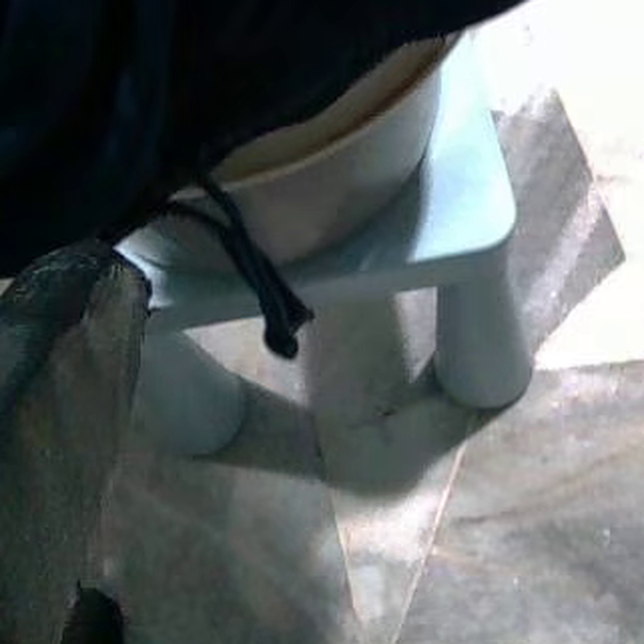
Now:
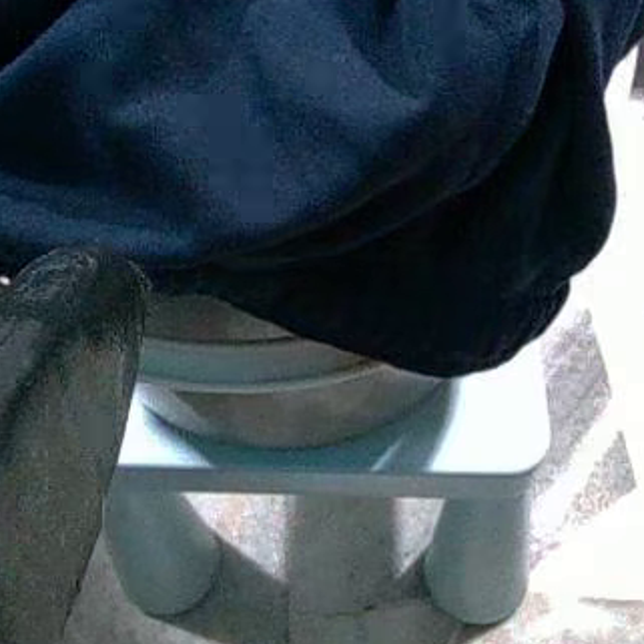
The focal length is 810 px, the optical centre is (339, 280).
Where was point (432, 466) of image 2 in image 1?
[416, 254]
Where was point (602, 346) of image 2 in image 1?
[578, 131]
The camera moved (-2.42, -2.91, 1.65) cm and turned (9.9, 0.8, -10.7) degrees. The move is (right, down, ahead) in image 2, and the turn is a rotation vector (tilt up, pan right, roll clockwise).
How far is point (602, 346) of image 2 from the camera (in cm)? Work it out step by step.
Same point in image 1: (578, 131)
Lens distortion: small
With the camera's turn undone = (578, 131) rotated by (-9.9, -0.8, 10.7) degrees = (573, 317)
Disparity in x = 573 - 602 = -29 px
Pixels from centre = 573 - 339 = 234 px
Depth = (focal length · move right - pixels from centre · move ahead) / disparity = (810 · (-2.42) - 234 · 1.65) / (-29) = (-1960.2 - 386.1) / (-29) = -2346.3 / (-29) = 80.9 cm
